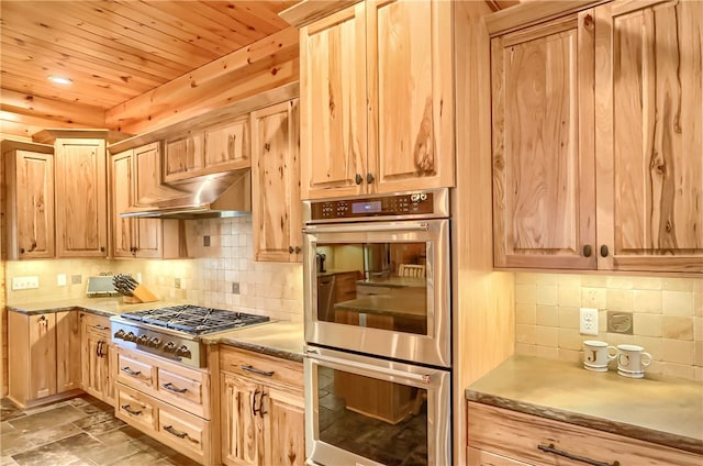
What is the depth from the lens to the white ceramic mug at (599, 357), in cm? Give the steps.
Edges: (582, 356), (617, 356)
Real size across the view ≈ 15.1 cm
Apparent size = 617 − 582 = 35 px
Focal length ≈ 410 px
Depth = focal length × real size / apparent size = 410 × 15.1 / 35 = 176.9 cm
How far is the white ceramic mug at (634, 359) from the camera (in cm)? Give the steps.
Edges: (616, 359), (652, 359)
Real size across the view ≈ 15.2 cm
Apparent size = 652 − 616 = 36 px
Depth = focal length × real size / apparent size = 410 × 15.2 / 36 = 173.1 cm
